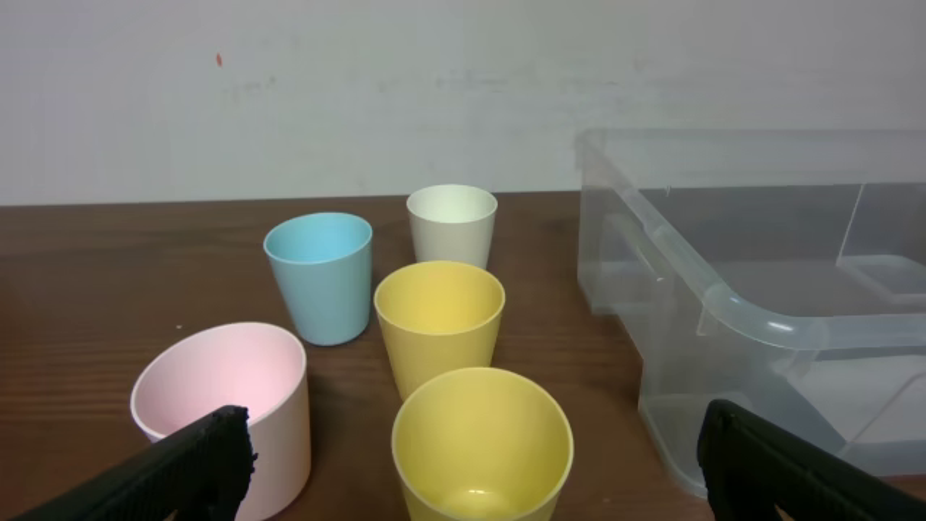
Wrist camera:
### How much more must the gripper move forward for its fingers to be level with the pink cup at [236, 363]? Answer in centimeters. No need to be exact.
approx. 14 cm

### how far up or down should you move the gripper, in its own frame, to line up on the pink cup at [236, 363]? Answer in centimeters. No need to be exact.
9 cm down

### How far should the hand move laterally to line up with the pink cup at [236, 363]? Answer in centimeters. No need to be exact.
13 cm left

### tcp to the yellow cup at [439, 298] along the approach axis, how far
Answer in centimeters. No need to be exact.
approx. 20 cm

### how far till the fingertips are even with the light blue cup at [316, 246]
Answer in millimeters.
approx. 260 mm

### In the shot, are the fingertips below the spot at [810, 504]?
nope

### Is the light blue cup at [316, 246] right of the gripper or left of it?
left

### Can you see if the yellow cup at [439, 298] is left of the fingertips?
yep

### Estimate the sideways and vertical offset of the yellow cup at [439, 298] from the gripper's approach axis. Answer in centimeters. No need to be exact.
2 cm left / 9 cm down

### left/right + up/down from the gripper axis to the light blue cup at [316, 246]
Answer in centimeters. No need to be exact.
12 cm left / 8 cm down

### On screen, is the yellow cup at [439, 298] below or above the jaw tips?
above

